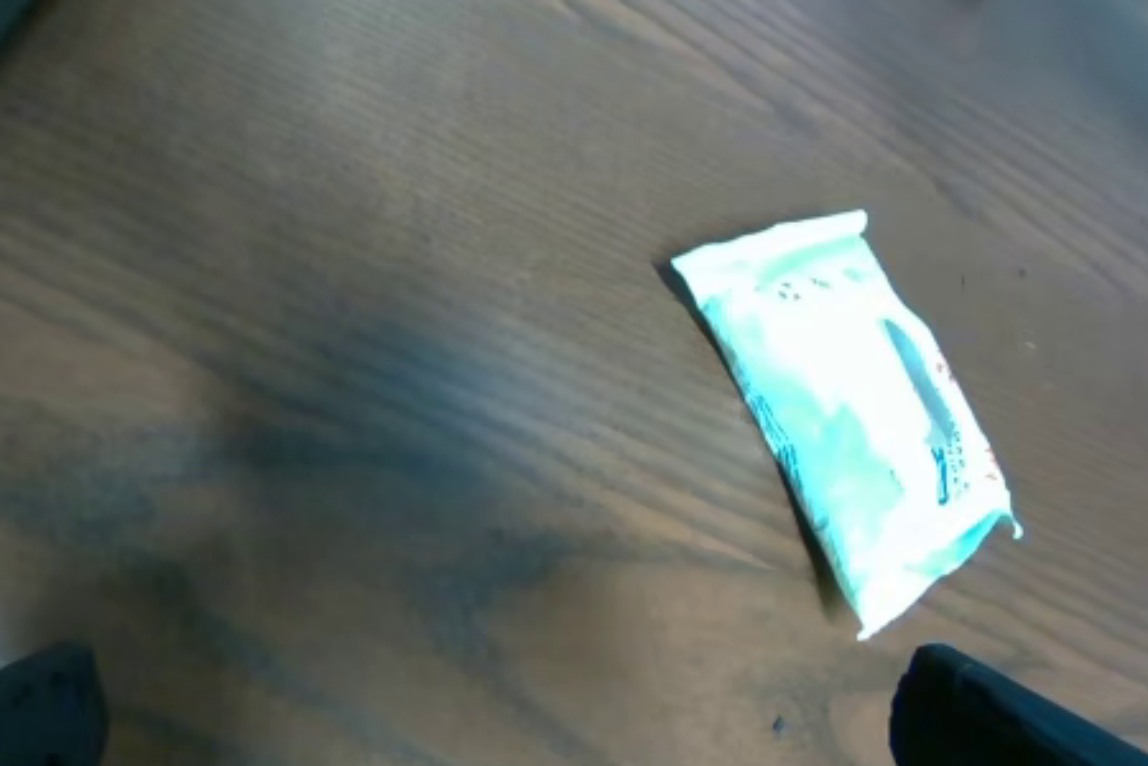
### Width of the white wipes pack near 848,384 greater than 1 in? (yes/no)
Yes.

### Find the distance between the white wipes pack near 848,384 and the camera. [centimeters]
Looks like 24.5 cm.

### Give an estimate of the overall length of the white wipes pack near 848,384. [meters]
About 0.119 m, I think.

